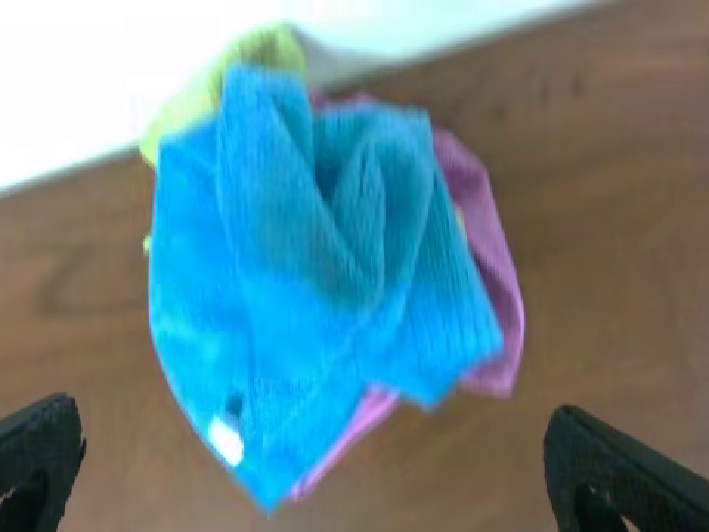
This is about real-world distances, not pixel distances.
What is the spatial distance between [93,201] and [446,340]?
10.20 inches

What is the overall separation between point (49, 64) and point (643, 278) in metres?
0.366

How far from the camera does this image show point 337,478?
26.0 cm

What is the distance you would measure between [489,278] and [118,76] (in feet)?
0.845

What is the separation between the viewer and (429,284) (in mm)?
209

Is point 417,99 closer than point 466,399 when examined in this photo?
No

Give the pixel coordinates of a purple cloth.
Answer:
(480,251)

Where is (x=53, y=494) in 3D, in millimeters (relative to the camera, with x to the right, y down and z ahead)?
(-55, 42, 82)

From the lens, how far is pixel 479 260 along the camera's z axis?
0.875 feet

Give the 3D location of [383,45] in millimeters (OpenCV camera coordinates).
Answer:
(19, -150, 327)

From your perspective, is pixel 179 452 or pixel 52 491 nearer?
pixel 52 491

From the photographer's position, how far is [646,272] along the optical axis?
0.283 meters

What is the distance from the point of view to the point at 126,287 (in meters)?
0.299

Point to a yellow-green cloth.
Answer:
[213,89]

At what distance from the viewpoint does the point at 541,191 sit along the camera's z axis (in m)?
0.301

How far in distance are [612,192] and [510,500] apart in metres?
0.185

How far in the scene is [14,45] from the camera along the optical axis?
0.253 metres

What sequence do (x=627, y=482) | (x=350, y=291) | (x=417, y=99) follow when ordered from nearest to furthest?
(x=627, y=482) → (x=350, y=291) → (x=417, y=99)

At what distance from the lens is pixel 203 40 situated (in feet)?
0.948
